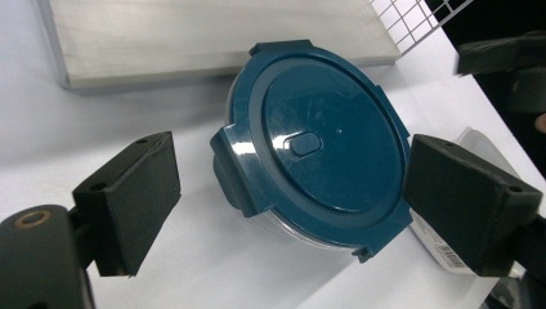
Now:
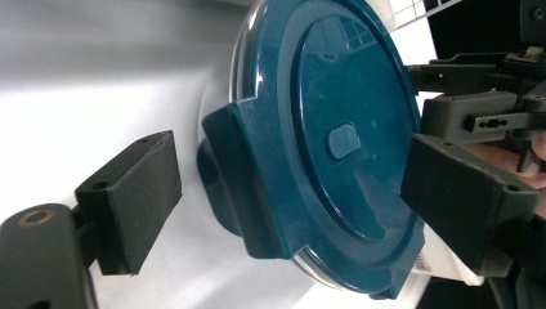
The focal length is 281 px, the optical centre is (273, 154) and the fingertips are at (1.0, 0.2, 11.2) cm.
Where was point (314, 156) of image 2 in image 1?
[280, 154]
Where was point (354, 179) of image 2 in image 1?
[318, 167]
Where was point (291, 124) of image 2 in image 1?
[262, 136]
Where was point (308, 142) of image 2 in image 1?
[275, 146]
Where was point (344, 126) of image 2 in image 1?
[306, 134]
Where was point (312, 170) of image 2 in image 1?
[280, 162]
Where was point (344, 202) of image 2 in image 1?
[309, 179]
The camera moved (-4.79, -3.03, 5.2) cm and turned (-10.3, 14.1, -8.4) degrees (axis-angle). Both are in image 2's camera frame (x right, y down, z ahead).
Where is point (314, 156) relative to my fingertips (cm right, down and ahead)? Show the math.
Match in image 1: (280, 154)
Lens distortion: small
With the camera's turn undone = (280, 154) rotated by (10.3, -14.1, 8.4) degrees = (213, 98)
Disparity in x = 213 - 314 = -101 px
Pixels from centre = 213 - 273 = -60 px
Depth = (focal length * move right - pixels from centre * move ahead) / disparity = (281 * (-4.79) - (-60) * 5.2) / (-101) = (-1345.99 - (-312)) / (-101) = -1033.99 / (-101) = 10.2 cm
Right of the camera = (x - centre x) * depth / focal length = (314 - 273) * 10.2 / 281 = 1.5 cm
Down from the camera = (y - centre y) * depth / focal length = (156 - 154) * 10.2 / 281 = 0.1 cm
Offset = (right, down, depth) - fingertips = (1.5, 0.1, 10.2) - (1.0, 0.2, 11.2) = (0.5, -0.1, -1.0) cm
Is that point where the fingertips would close? yes
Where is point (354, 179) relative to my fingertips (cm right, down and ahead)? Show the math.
Match in image 1: (318, 167)
Lens distortion: small
With the camera's turn undone = (318, 167) rotated by (10.3, -14.1, 8.4) degrees = (250, 118)
Disparity in x = 250 - 354 = -104 px
Pixels from centre = 250 - 273 = -23 px
Depth = (focal length * move right - pixels from centre * move ahead) / disparity = (281 * (-4.79) - (-23) * 5.2) / (-104) = (-1345.99 - (-119.6)) / (-104) = -1226.39 / (-104) = 11.8 cm
Right of the camera = (x - centre x) * depth / focal length = (354 - 273) * 11.8 / 281 = 3.4 cm
Down from the camera = (y - centre y) * depth / focal length = (179 - 154) * 11.8 / 281 = 1.0 cm
Offset = (right, down, depth) - fingertips = (3.4, 1.0, 11.8) - (1.0, 0.2, 11.2) = (2.4, 0.8, 0.6) cm
Is that point where the fingertips would close? maybe
